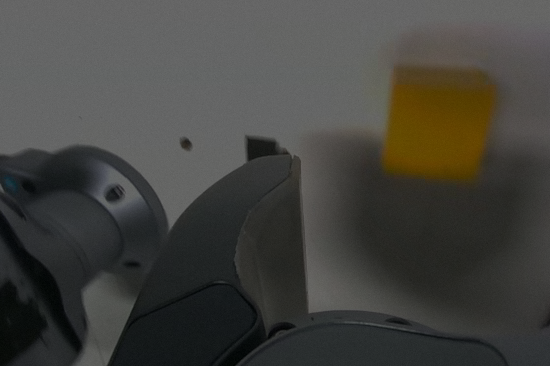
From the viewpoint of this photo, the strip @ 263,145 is 22.6 cm away.
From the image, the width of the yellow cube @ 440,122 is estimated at 4.1 cm.
